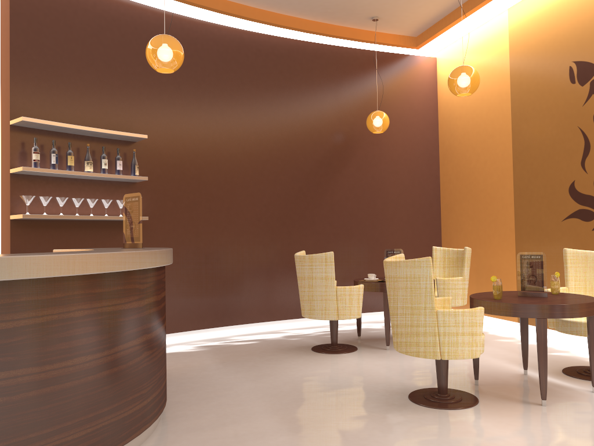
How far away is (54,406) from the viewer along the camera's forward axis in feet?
7.62

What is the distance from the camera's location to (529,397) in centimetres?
363

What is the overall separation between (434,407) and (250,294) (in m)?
3.37

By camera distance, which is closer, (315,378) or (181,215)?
(315,378)

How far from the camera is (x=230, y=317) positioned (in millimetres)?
6268

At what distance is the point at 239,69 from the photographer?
21.2 feet

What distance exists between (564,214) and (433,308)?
9.73 feet

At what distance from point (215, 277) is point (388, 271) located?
3089 millimetres

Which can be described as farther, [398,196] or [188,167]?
[398,196]

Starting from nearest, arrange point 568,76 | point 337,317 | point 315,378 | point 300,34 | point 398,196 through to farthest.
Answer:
1. point 315,378
2. point 337,317
3. point 568,76
4. point 300,34
5. point 398,196

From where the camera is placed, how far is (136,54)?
5.68 meters

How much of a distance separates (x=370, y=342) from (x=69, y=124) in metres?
3.79

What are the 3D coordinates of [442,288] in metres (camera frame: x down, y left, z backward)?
(0.74, -1.63, -5.76)

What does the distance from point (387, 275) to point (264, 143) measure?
3464 millimetres

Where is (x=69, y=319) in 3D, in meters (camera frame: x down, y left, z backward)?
(0.45, 1.06, -2.40)

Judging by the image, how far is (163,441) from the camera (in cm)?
296

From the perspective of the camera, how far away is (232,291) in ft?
20.7

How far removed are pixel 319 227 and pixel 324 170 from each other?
30.5 inches

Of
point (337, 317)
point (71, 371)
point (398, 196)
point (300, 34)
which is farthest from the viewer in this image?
point (398, 196)

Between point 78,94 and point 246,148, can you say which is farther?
point 246,148

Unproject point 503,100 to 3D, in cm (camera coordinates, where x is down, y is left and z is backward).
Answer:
(-151, -253, -632)

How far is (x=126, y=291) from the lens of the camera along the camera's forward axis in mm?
2738

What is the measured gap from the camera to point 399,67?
746 cm
